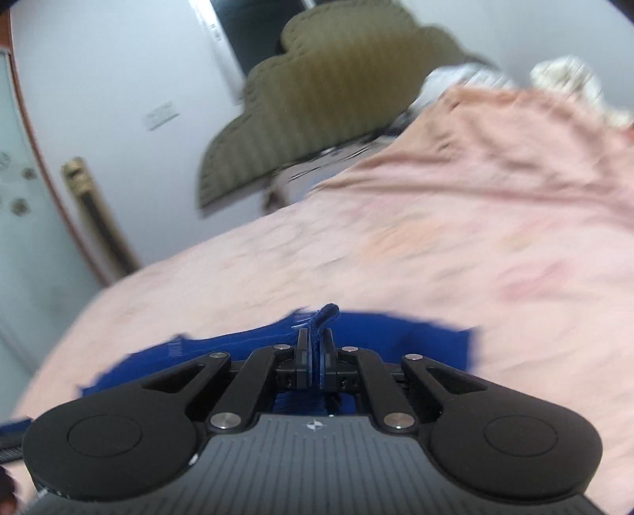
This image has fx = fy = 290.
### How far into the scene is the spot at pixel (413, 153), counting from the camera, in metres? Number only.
0.541

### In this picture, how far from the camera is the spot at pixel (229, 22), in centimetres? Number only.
109.1

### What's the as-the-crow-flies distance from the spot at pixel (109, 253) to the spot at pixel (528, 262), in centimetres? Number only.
143.8

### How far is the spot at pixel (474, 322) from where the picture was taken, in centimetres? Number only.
21.0

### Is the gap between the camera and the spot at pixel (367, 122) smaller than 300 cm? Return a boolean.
True

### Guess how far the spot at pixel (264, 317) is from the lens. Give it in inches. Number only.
13.3

